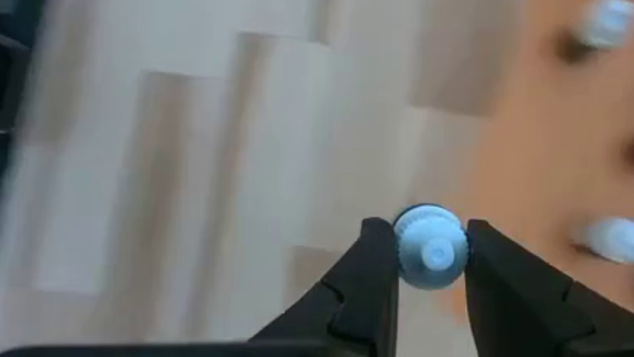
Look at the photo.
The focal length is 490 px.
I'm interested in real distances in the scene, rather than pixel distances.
The straight-line distance between pixel [279, 23] and pixel [488, 145] is 11.9 cm.
The camera is separated from pixel [226, 333] by 23.5 cm.
Pixel [289, 61] sits 24.0 cm from the camera.
The camera depth at pixel [488, 145] is 22.4 cm.
Pixel [231, 324] appears at a camera distance of 23.5 cm.
In this image, the depth of pixel [613, 154] is roughly 21.6 cm.
Seen from the camera, pixel [115, 189] lies at a depth of 24.7 cm.
Along the camera's viewing axis, pixel [279, 23] is 24.3 cm out.
